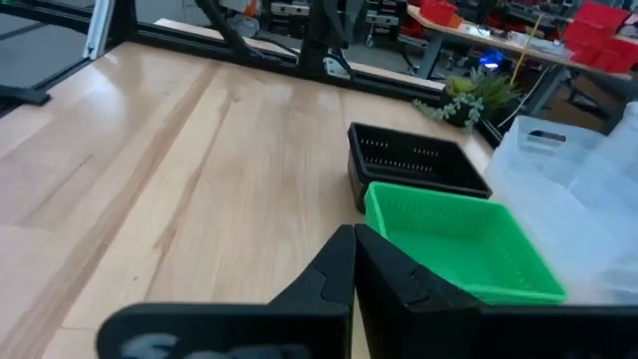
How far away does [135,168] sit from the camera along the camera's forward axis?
0.350 metres

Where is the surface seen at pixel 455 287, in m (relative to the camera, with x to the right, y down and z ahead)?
(0.027, 0.021, 0.064)

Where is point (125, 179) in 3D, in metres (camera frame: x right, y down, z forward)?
(-0.204, -0.001, 0.334)

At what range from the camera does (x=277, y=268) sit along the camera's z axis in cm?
29.4

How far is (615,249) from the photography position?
271 millimetres

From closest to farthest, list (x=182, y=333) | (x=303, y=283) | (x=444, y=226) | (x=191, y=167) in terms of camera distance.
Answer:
1. (x=182, y=333)
2. (x=303, y=283)
3. (x=444, y=226)
4. (x=191, y=167)

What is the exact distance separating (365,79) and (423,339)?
70.3cm

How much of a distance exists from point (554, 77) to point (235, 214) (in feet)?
10.730

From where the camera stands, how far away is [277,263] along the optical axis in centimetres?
29.9

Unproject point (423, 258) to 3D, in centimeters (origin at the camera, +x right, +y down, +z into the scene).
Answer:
(10.7, 8.1, 33.6)

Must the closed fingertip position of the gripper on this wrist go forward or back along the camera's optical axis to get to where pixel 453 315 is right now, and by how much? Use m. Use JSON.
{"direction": "back", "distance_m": 0.068}

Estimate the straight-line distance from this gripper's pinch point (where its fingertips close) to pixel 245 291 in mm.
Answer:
191

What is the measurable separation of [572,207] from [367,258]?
1.551 feet

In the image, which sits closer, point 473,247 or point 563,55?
point 473,247

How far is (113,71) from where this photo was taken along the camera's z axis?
50.6 cm

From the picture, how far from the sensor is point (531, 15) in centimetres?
317.6

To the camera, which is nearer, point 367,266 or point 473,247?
point 367,266

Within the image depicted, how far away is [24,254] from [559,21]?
4210mm

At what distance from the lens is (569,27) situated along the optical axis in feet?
7.747

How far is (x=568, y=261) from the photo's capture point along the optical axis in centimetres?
29.6

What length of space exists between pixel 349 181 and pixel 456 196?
0.460 ft

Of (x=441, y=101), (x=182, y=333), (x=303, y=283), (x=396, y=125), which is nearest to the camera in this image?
(x=182, y=333)

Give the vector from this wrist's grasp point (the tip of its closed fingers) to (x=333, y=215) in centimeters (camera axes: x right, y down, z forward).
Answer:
(0.4, 2.1, 25.7)

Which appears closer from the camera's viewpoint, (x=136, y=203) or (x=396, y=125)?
(x=136, y=203)

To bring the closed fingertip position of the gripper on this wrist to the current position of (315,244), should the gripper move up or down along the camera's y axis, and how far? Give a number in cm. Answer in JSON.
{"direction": "down", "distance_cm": 4.6}

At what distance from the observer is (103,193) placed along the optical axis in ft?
1.024

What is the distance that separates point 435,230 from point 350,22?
0.273 m
